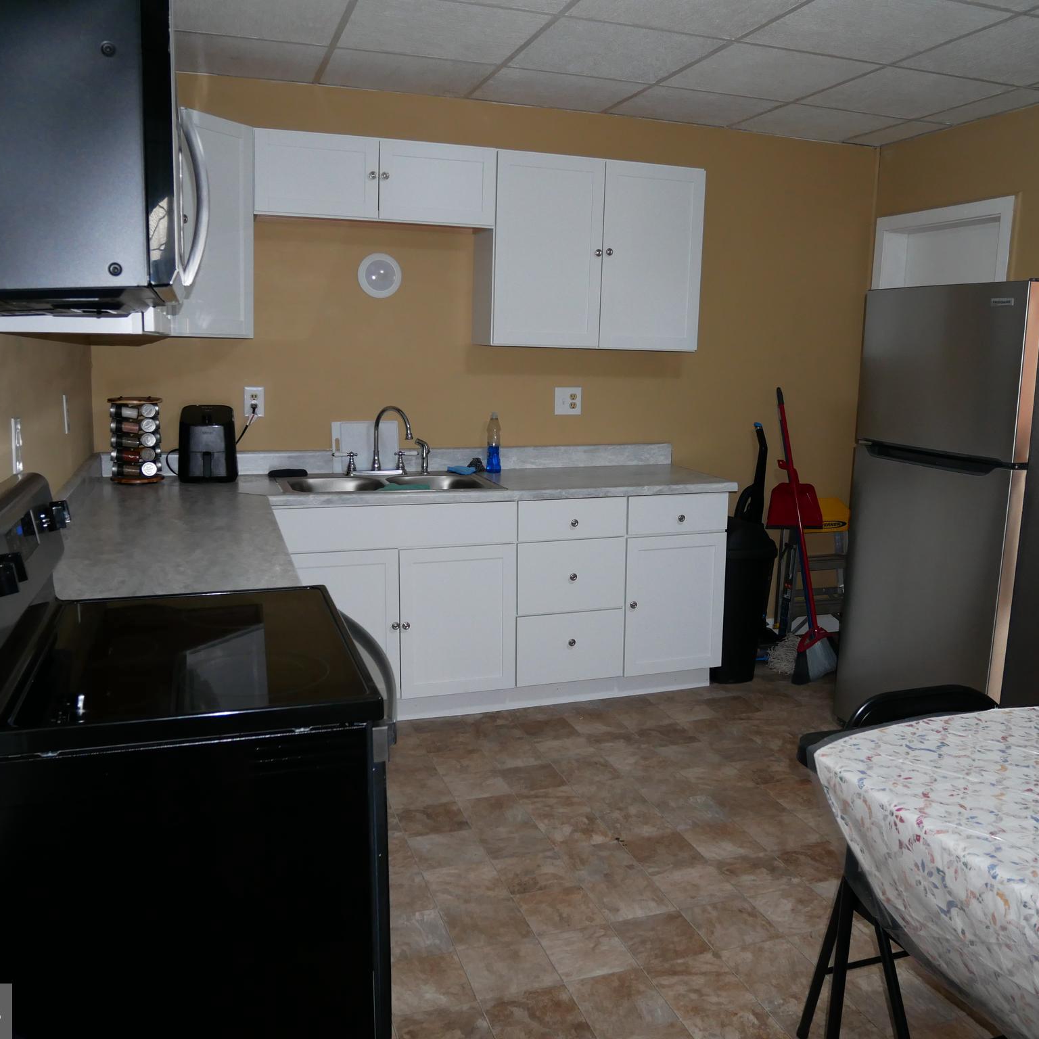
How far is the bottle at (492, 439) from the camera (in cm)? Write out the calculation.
Edges: (492, 413), (494, 474)
True size ≈ 26.6 cm
Size in the image = √((494 - 492)² + (474 - 413)²) = 61 px
Focal length ≈ 960 px
Depth = focal length · true size / size in the image = 960 · 26.6 / 61 = 418.6 cm
